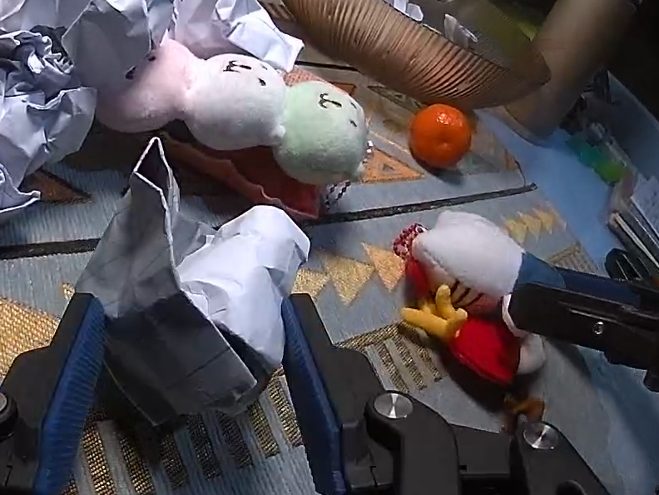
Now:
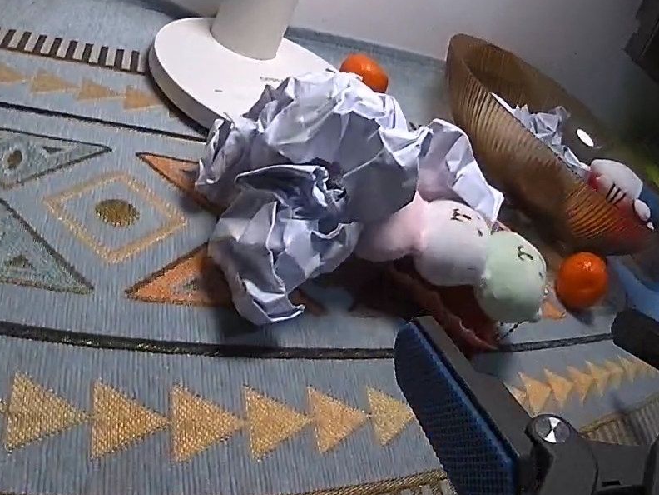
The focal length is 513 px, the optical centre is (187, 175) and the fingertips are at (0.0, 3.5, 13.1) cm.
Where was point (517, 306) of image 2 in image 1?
[327, 161]
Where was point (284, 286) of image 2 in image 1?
[6, 171]
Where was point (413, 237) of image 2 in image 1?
[174, 96]
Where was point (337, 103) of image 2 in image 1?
out of view
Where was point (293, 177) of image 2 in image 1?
[9, 51]
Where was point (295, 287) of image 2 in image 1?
[32, 172]
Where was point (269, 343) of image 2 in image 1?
[16, 241]
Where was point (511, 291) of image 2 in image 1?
[315, 145]
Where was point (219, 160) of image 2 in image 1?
out of view
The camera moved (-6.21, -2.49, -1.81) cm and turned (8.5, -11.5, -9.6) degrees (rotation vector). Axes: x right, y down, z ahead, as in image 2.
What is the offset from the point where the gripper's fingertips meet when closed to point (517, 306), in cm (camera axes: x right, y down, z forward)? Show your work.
Same point in image 1: (327, 161)
Lens distortion: too large to triangulate
Estimated depth ≈ 19.1 cm
Right of the camera ≈ 14.9 cm
Down from the camera ≈ 5.9 cm
From the fingertips = (right, down, depth) − fingertips = (14.9, 5.9, 19.1) − (0.0, 3.5, 13.1) = (14.9, 2.4, 6.0) cm
Between the fingers? no
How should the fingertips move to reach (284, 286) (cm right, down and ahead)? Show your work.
Same point in image 1: (6, 171)
Lens distortion: small
Without the rotation = (6, 171) rotated by (-8.5, 11.5, 9.6) degrees = (111, 225)
Parallax in x = 111 − 284 = -173 px
Pixels from centre = 111 − 187 = -76 px
Depth = (focal length × move right − pixels from centre × move ahead) ÷ parallax = (513 × (-6.21) − (-76) × (-1.81)) ÷ (-173) = (-3185.73 − 137.56) ÷ (-173) = -3323.29 ÷ (-173) = 19.2 cm
Right of the camera ≈ 3.8 cm
Down from the camera ≈ 4.3 cm
From the fingertips = (right, down, depth) − fingertips = (3.8, 4.3, 19.2) − (0.0, 3.5, 13.1) = (3.8, 0.8, 6.1) cm
Between the fingers? no
